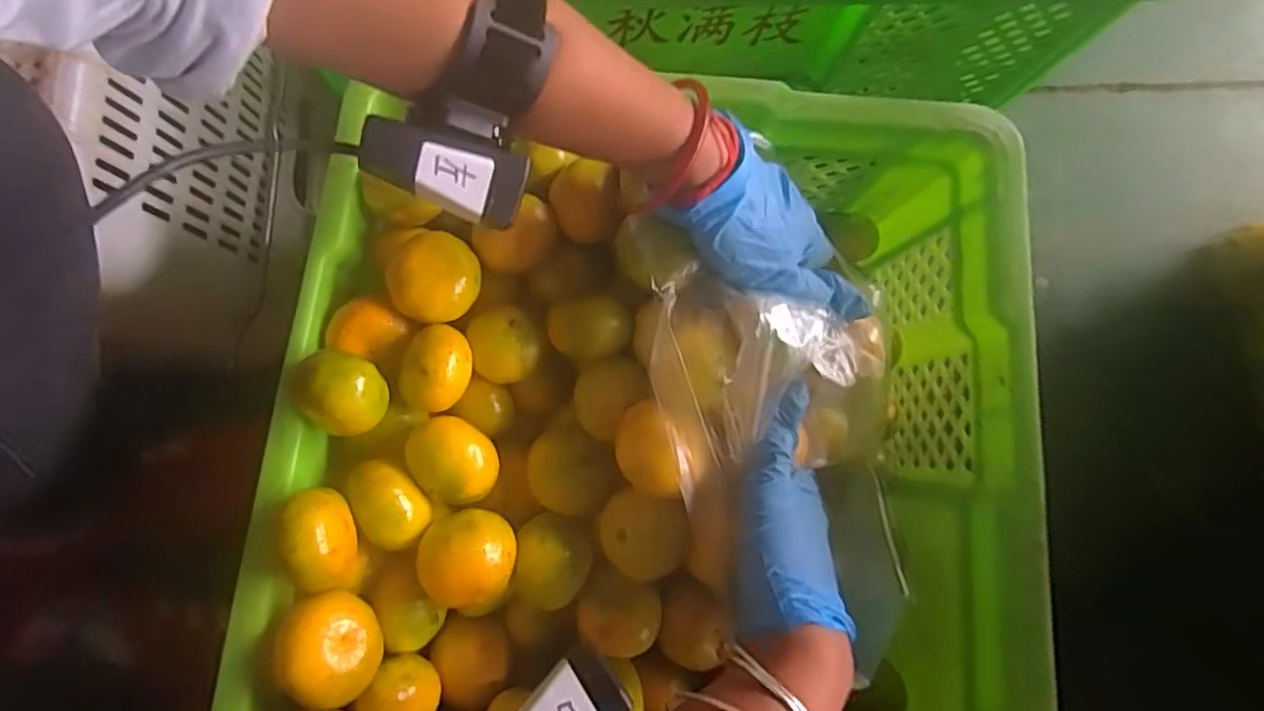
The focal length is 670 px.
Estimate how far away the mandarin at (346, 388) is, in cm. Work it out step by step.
Endpoints: (289, 394), (390, 394)
Physical span ≈ 5.2 cm
Span in the image = 390 - 289 = 101 px
Depth = focal length · physical span / span in the image = 670 · 5.2 / 101 = 34.5 cm
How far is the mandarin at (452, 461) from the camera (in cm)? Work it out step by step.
Endpoints: (404, 459), (499, 459)
Physical span ≈ 5.3 cm
Span in the image = 499 - 404 = 95 px
Depth = focal length · physical span / span in the image = 670 · 5.3 / 95 = 37.4 cm
